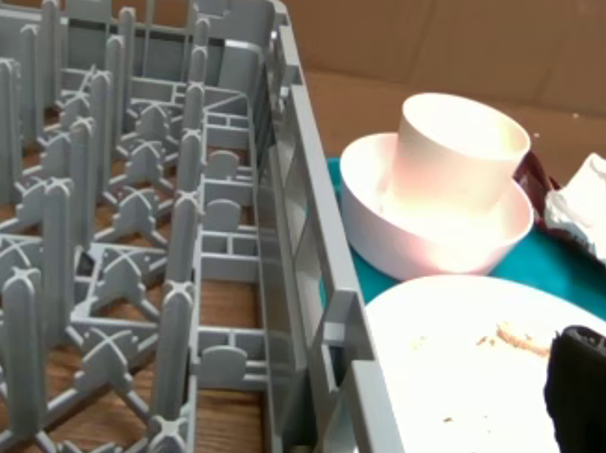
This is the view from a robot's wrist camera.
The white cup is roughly 2.5 in across.
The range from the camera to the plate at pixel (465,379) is 11.6 in.
